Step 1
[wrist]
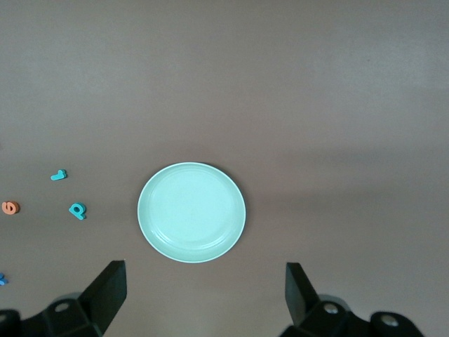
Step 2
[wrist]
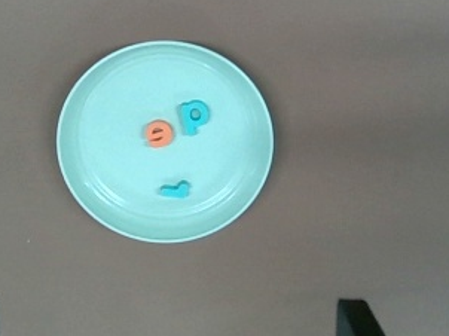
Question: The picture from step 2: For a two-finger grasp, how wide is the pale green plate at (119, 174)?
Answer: 199 millimetres

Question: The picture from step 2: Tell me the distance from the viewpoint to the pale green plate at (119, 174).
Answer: 556 millimetres

